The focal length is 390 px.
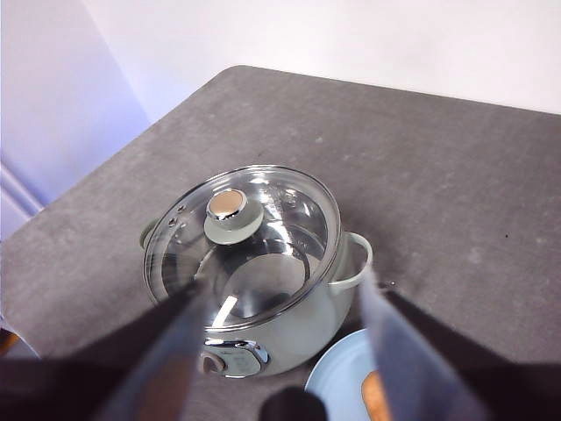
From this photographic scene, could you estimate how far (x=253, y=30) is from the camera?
0.98m

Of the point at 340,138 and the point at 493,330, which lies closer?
the point at 493,330

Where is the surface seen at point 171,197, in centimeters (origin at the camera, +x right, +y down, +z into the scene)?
(-22.4, -2.2, 76.2)

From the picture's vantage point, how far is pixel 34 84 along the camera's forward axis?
4.360 feet

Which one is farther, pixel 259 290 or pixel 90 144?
pixel 90 144

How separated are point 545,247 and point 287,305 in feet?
1.18

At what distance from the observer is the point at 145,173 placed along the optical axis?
83.8 centimetres

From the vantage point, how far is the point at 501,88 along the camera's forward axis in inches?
27.82

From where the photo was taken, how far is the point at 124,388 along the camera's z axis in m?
0.07

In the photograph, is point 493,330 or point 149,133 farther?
point 149,133

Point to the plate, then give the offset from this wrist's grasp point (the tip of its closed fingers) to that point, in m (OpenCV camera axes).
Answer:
[337, 387], offset (0.057, 0.176, 0.316)

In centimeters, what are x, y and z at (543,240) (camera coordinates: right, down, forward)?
(33.6, 4.1, 52.1)

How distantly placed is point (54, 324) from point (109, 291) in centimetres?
9.0

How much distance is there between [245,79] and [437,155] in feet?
1.84

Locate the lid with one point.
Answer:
(273, 237)

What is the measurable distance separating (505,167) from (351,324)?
355mm

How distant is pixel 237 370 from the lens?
1.378 feet

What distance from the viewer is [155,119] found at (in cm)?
167.9

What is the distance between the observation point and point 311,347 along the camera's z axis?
0.45 m
